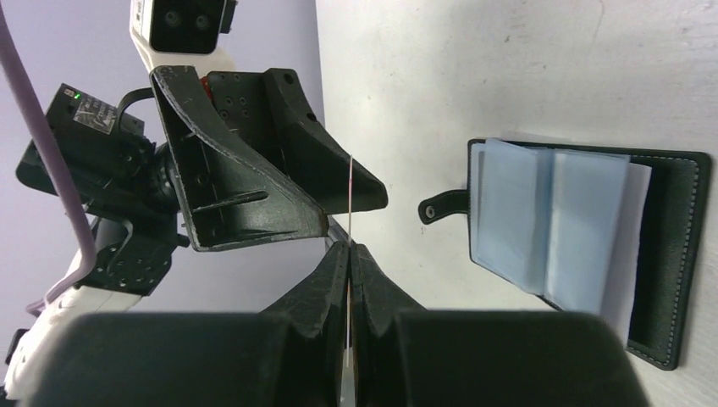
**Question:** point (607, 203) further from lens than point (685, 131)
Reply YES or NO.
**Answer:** YES

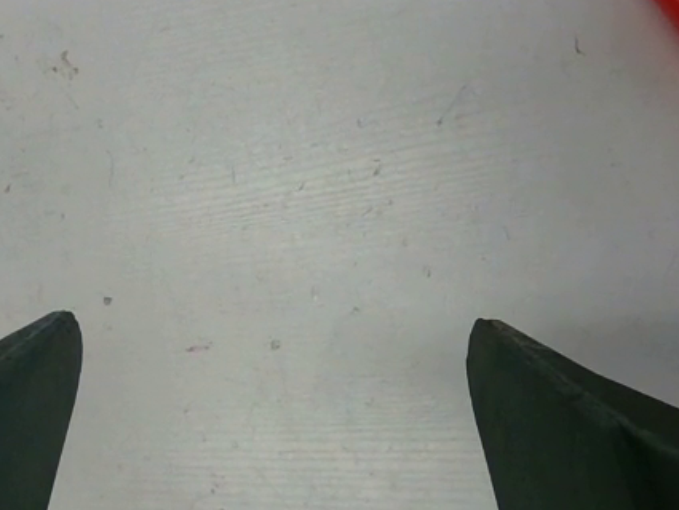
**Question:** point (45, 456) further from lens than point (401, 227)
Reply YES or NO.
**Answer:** NO

